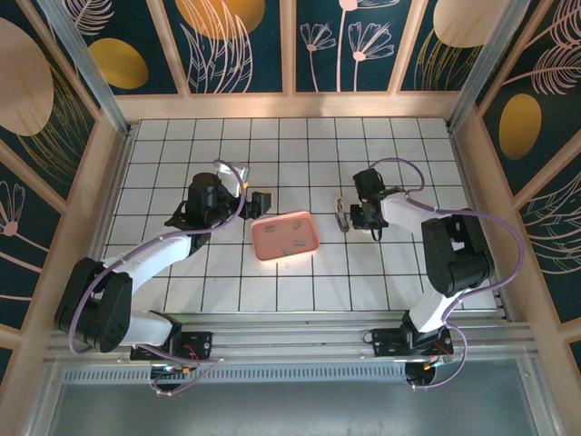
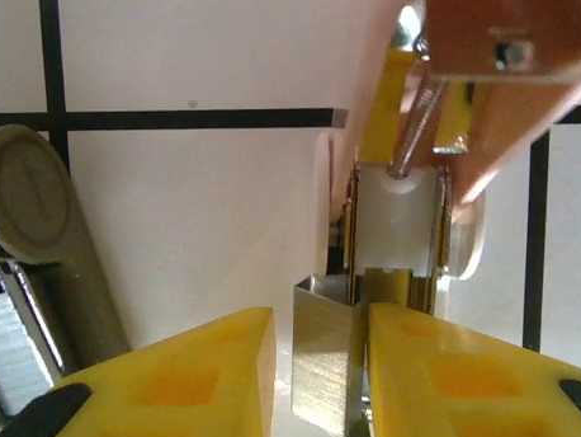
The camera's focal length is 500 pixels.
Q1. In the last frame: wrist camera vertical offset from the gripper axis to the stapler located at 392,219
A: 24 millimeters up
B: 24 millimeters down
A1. A

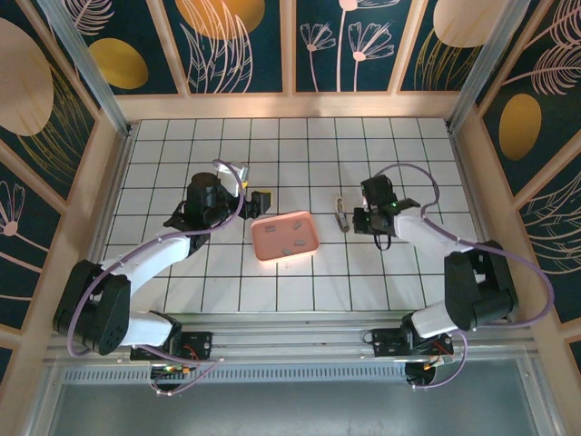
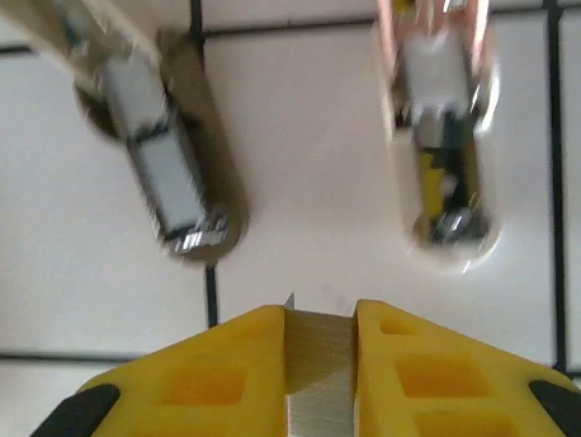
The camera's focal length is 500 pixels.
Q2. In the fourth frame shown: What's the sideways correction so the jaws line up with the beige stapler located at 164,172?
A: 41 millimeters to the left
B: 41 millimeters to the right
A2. A

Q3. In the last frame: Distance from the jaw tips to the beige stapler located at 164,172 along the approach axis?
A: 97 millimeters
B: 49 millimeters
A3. B

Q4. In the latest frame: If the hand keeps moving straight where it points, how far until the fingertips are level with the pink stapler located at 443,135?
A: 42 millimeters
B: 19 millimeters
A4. A

